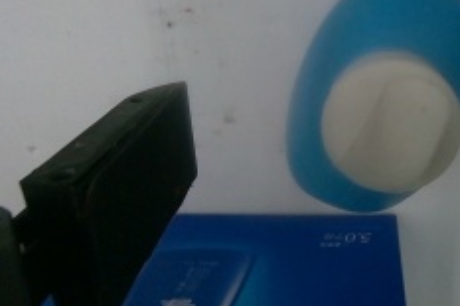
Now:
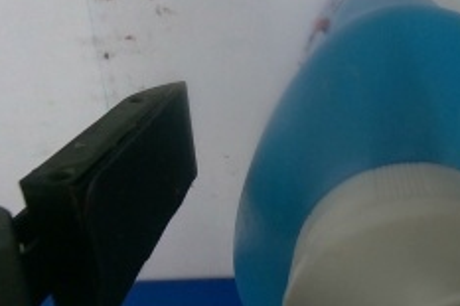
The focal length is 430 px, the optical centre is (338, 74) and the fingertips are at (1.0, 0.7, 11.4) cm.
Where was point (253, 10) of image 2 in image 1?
out of view
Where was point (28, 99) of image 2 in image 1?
[105, 59]
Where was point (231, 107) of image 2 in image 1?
[267, 70]
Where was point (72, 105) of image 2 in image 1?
[139, 65]
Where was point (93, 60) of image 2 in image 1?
[159, 28]
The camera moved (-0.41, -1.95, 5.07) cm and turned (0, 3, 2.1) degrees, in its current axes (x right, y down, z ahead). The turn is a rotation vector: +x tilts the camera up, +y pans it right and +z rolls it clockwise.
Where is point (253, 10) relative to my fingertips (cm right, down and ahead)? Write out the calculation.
Same point in image 1: out of view, so can't triangulate
Estimated depth ~ 23.2 cm
Right of the camera = (x - centre x) * depth / focal length = (253 - 338) * 23.2 / 430 = -4.6 cm
Down from the camera = (y - centre y) * depth / focal length = (10 - 74) * 23.2 / 430 = -3.5 cm
From the fingertips = (right, down, depth) - fingertips = (-4.6, -3.5, 23.2) - (1.0, 0.7, 11.4) = (-5.6, -4.2, 11.8) cm
Would closing now pinch that exact spot? no
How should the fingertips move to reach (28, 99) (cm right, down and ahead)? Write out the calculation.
Same point in image 1: (105, 59)
Lens distortion: small
Corrected for the turn = (105, 59) rotated by (0, -3, -2.1) degrees = (75, 68)
Shift in x = 75 - 28 = 47 px
Pixels from centre = 75 - 338 = -263 px
Depth = (focal length * move right - pixels from centre * move ahead) / shift = (430 * (-0.41) - (-263) * 5.07) / 47 = (-176.3 - (-1333.41)) / 47 = 1157.11 / 47 = 24.6 cm
Right of the camera ~ -17.9 cm
Down from the camera ~ 1.5 cm
From the fingertips = (right, down, depth) - fingertips = (-17.9, 1.5, 24.6) - (1.0, 0.7, 11.4) = (-18.9, 0.8, 13.2) cm
Would closing now pinch that exact spot? no
